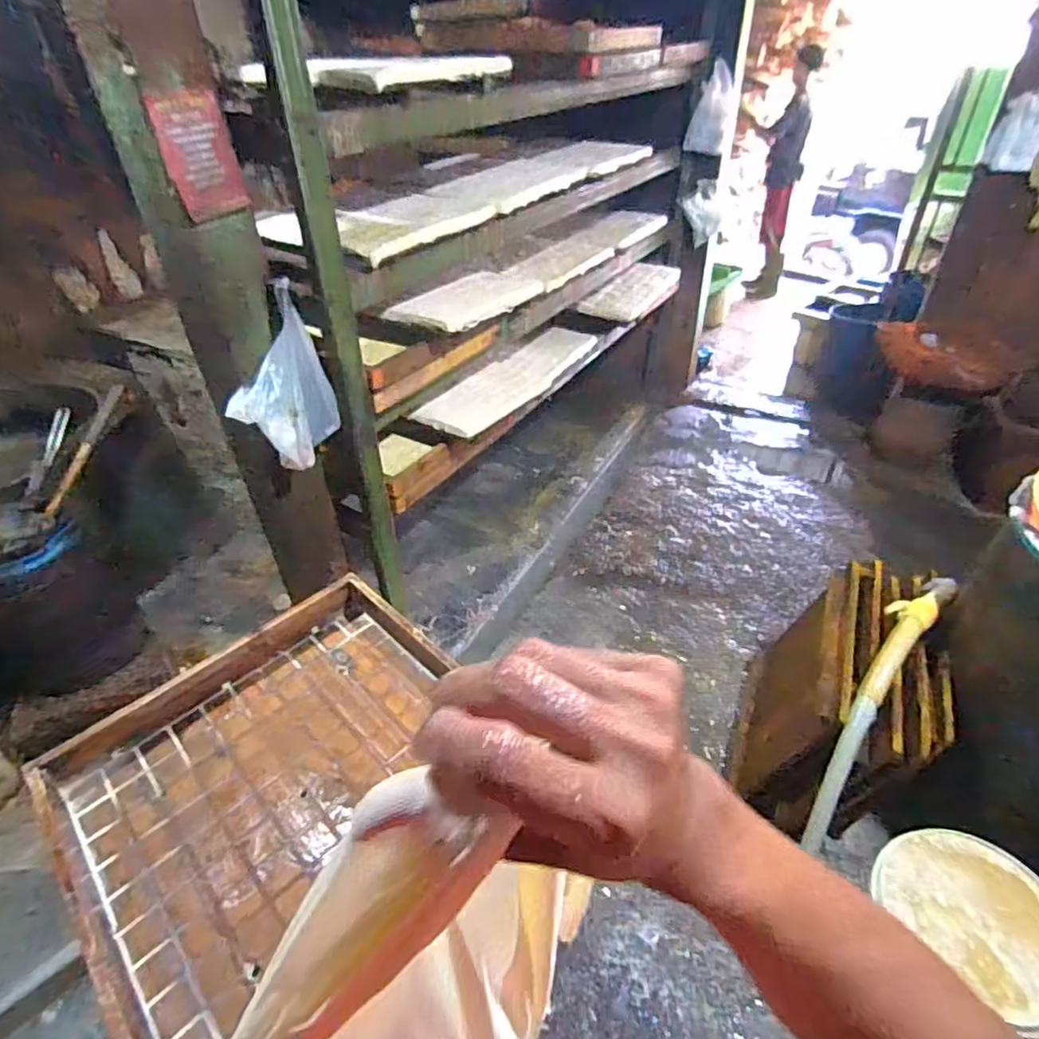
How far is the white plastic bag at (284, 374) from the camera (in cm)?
138.1
